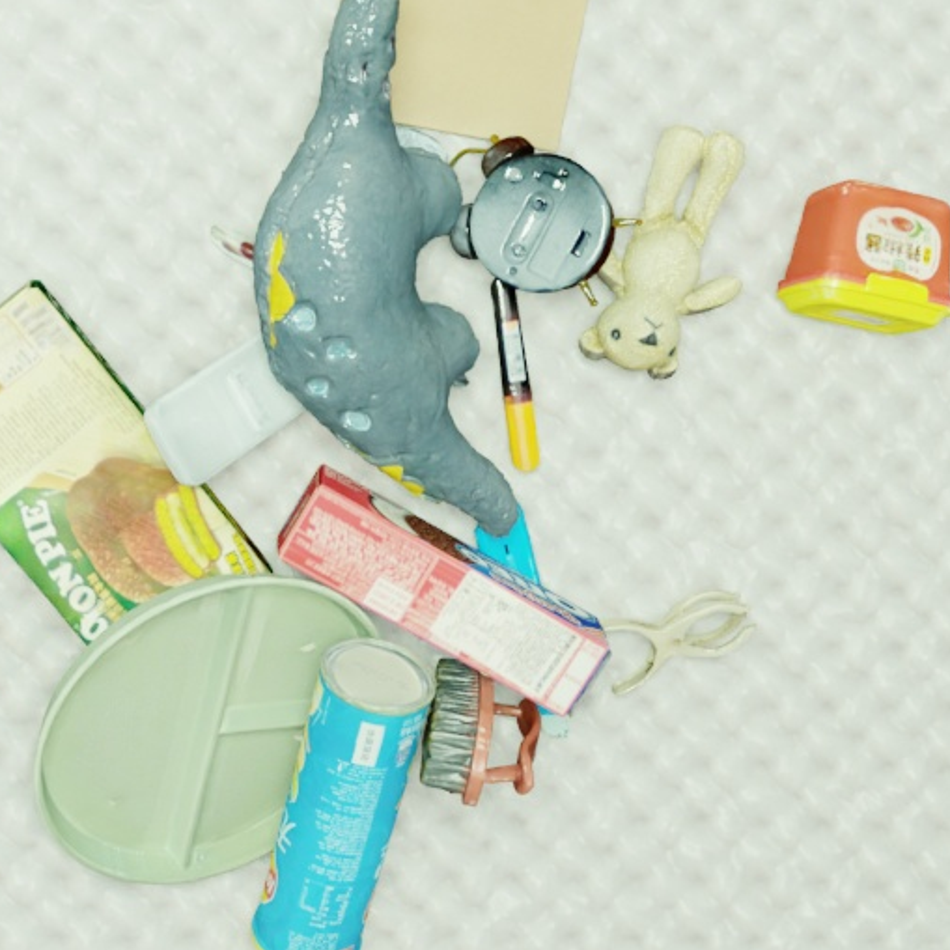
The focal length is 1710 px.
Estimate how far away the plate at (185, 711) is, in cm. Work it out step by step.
Edges: (268, 575), (119, 880)
Actual size across the view ≈ 20.5 cm
Apparent size = √((268 − 119)² + (880 − 575)²) = 339 px
Depth = focal length × actual size / apparent size = 1710 × 20.5 / 339 = 103.4 cm
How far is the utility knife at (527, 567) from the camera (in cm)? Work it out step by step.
Edges: (503, 537), (561, 736)
Actual size across the view ≈ 13.3 cm
Apparent size = √((561 − 503)² + (736 − 537)²) = 207 px
Depth = focal length × actual size / apparent size = 1710 × 13.3 / 207 = 109.9 cm
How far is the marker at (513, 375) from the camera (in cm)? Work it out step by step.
Edges: (502, 281), (527, 472)
Actual size across the view ≈ 12.0 cm
Apparent size = √((527 − 502)² + (472 − 281)²) = 193 px
Depth = focal length × actual size / apparent size = 1710 × 12.0 / 193 = 106.3 cm
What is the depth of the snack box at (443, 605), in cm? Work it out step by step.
Edges: (292, 511), (593, 681)
Actual size across the view ≈ 21.2 cm
Apparent size = √((593 − 292)² + (681 − 511)²) = 346 px
Depth = focal length × actual size / apparent size = 1710 × 21.2 / 346 = 104.8 cm
